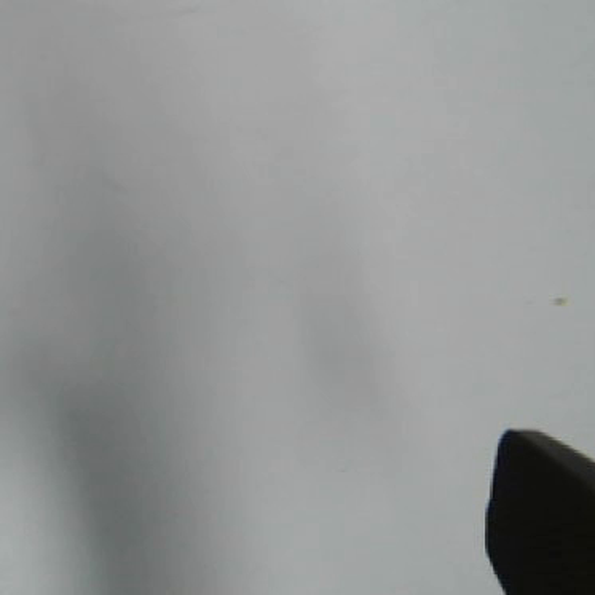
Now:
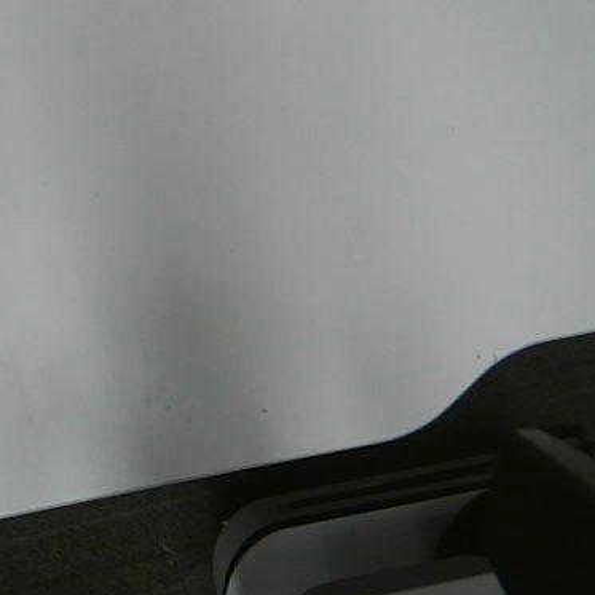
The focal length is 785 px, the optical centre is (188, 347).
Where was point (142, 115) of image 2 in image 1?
[25, 512]
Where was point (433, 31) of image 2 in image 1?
[294, 412]
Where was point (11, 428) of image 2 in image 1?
out of view
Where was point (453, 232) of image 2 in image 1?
out of view
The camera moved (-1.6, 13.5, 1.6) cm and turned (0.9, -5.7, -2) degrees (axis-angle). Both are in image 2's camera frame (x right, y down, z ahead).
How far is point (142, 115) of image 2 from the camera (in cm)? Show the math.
In image 1: (25, 512)
Lens distortion: small
Corrected for the turn = (25, 512) rotated by (-0.9, 5.7, 2) degrees = (99, 518)
Parallax in y = 518 − 115 = 403 px
Pixels from centre = 518 − 347 = 171 px
Depth = (focal length × move down − pixels from centre × move ahead) / parallax = (785 × 13.5 − 171 × 1.6) / 403 = (10597.5 − 273.6) / 403 = 10323.9 / 403 = 25.6 cm
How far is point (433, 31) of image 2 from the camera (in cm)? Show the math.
In image 1: (294, 412)
Lens distortion: small
Corrected for the turn = (294, 412) rotated by (-0.9, 5.7, 2) degrees = (372, 431)
Parallax in y = 431 − 31 = 400 px
Pixels from centre = 431 − 347 = 84 px
Depth = (focal length × move down − pixels from centre × move ahead) / parallax = (785 × 13.5 − 84 × 1.6) / 400 = (10597.5 − 134.4) / 400 = 10463.1 / 400 = 26.2 cm
